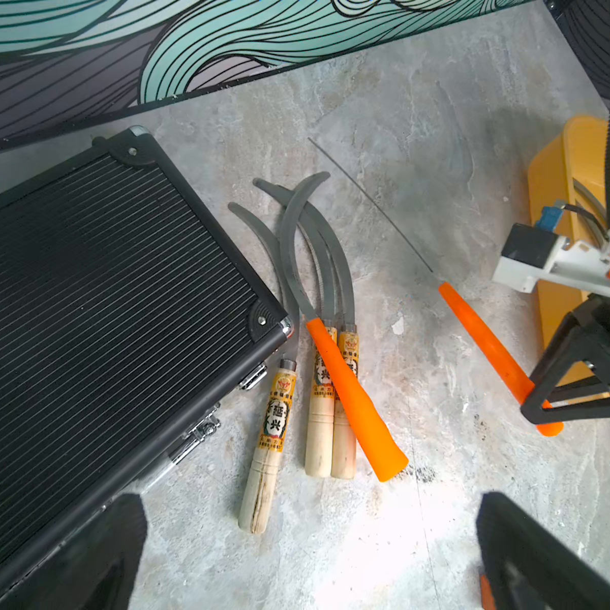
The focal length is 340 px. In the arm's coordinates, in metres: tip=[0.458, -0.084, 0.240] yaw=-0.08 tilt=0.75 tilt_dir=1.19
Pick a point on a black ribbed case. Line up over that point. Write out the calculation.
Black ribbed case: at (39, 343)
Spot straight below the gripper: (243, 433)
Offset right in the image ~ -0.142 m
Offset up in the image ~ 0.063 m
Image right, in the arm's axes = (cos(yaw), sin(yaw)) = (cos(-0.08), sin(-0.08)) = (0.997, -0.080)
Image up, in the arm's axes = (-sin(yaw), cos(yaw)) = (0.080, 0.997)
Move = offset right * image right + offset up * image up = -0.142 * (0.997, -0.080) + 0.063 * (0.080, 0.997) = (-0.137, 0.074) m
Goal = tip + move = (0.458, -0.084) + (-0.137, 0.074) = (0.321, -0.010) m
Distance to move = sqrt((-0.137)**2 + 0.074**2) = 0.156 m
Already lined up (within 0.02 m)? 0.156 >= 0.02, so no
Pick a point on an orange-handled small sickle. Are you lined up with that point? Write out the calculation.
Orange-handled small sickle: at (483, 338)
Spot straight below the gripper: (243, 433)
Offset right in the image ~ 0.201 m
Offset up in the image ~ 0.076 m
Image right, in the arm's axes = (cos(yaw), sin(yaw)) = (cos(-0.08), sin(-0.08)) = (0.997, -0.080)
Image up, in the arm's axes = (-sin(yaw), cos(yaw)) = (0.080, 0.997)
Move = offset right * image right + offset up * image up = 0.201 * (0.997, -0.080) + 0.076 * (0.080, 0.997) = (0.206, 0.060) m
Goal = tip + move = (0.458, -0.084) + (0.206, 0.060) = (0.664, -0.024) m
Distance to move = sqrt(0.206**2 + 0.060**2) = 0.215 m
Lined up (within 0.02 m)? 0.215 >= 0.02, so no
